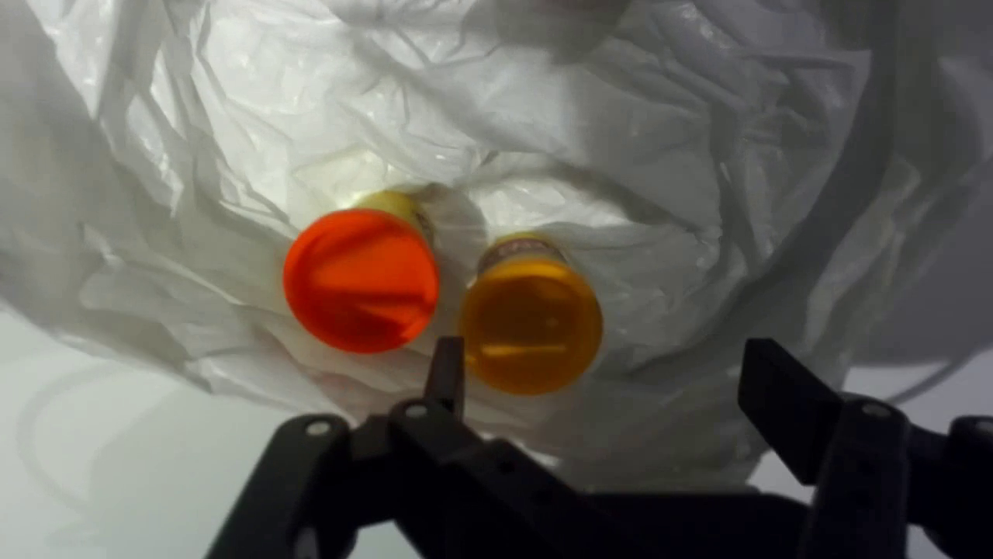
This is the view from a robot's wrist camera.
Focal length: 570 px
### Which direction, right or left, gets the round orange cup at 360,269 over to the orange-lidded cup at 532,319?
right

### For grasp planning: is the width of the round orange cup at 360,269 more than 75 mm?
no

